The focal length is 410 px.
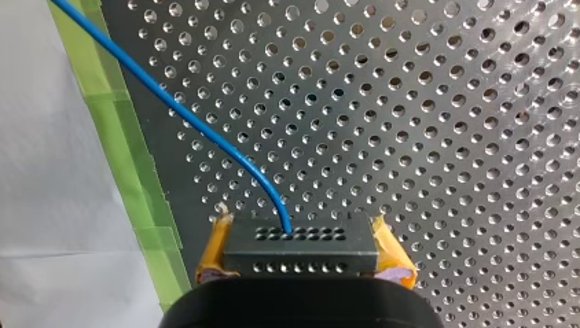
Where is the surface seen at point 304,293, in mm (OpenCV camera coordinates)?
(3, 25, 80)

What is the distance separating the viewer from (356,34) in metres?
0.281

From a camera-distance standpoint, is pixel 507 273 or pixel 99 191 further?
pixel 99 191

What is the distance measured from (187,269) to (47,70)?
0.690 feet

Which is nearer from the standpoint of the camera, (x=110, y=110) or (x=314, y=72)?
(x=314, y=72)

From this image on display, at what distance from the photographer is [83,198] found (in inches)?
15.30

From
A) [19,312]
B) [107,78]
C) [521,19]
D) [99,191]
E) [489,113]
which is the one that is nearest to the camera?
[521,19]

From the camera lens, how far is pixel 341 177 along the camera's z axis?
0.329 meters

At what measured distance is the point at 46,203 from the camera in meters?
0.405

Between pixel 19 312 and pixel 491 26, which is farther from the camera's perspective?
pixel 19 312

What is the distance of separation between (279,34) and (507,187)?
202 mm

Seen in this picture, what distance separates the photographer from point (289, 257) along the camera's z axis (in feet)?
0.358

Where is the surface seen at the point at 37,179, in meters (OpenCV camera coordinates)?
(-0.237, 0.014, 0.392)

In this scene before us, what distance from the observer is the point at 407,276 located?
11.4 centimetres

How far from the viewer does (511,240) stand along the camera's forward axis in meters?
0.328

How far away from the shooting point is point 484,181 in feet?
1.018

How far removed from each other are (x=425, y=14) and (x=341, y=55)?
5.9 centimetres

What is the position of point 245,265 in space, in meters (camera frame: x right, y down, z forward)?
(-0.012, 0.027, 0.111)

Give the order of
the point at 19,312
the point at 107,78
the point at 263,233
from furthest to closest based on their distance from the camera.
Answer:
the point at 19,312, the point at 107,78, the point at 263,233

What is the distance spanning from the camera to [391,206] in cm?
33.2

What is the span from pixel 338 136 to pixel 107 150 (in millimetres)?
196

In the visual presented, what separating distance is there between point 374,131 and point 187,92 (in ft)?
0.474

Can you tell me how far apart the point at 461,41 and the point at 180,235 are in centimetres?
27.9
